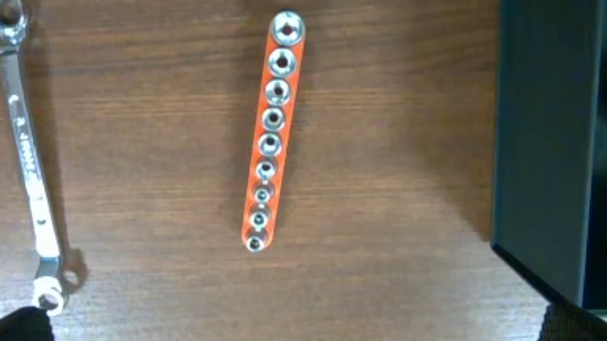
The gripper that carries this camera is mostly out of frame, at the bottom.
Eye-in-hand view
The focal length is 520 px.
How far is it, along the gripper's heading, from the fingertips to the silver wrench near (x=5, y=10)?
1. 33.6 cm 2. 104.7 cm 3. 19.1 cm 4. 59.4 cm
Answer:
3. 19.1 cm
What's the tool-frame vertical offset between the gripper's line and the silver wrench?
1. down: 2.3 cm 2. up: 2.3 cm
Answer:
2. up: 2.3 cm
What's the lateral misalignment of the silver wrench relative to the jaws?
1. right: 14.9 cm 2. left: 14.9 cm
Answer:
2. left: 14.9 cm
